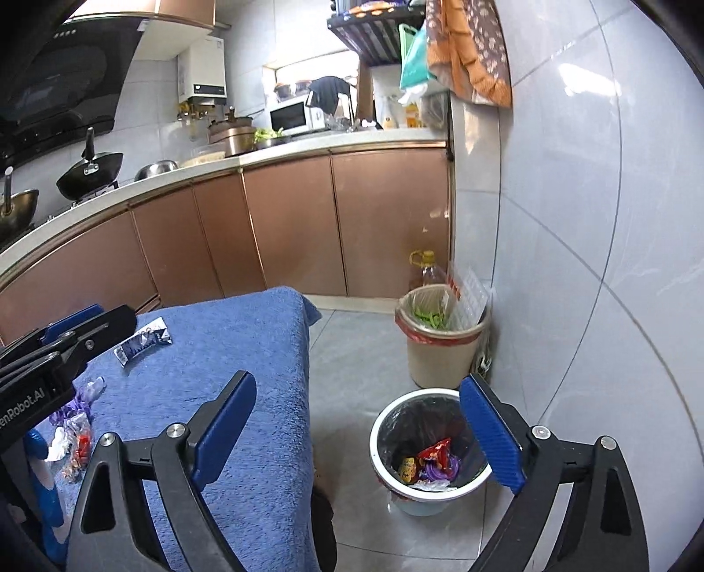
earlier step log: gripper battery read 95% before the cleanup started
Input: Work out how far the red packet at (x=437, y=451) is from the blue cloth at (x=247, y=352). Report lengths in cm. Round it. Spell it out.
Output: forty-six centimetres
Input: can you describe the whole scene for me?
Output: it's a tiled kitchen with a curved run of brownish-pink cabinets under a light countertop holding pans, a pot and a microwave. in front there's a surface covered in blue fabric with some wrappers on it, and two lined bins stand on the grey floor by the wall. gripper jaws with blue pads reach in from the bottom of the view.
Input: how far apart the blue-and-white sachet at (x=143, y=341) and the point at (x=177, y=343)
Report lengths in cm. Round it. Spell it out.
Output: seven centimetres
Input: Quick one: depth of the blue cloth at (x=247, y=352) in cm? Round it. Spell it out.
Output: thirty-nine centimetres
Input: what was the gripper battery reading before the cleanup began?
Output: it read 95%.
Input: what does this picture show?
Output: a kitchen seen from a gripper camera, with black and blue gripper jaws in the foreground.
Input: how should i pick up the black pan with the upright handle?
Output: grab it by the handle and keep it level, checking first that it isn't hot.
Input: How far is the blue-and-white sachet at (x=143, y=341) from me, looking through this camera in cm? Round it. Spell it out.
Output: thirty-nine centimetres
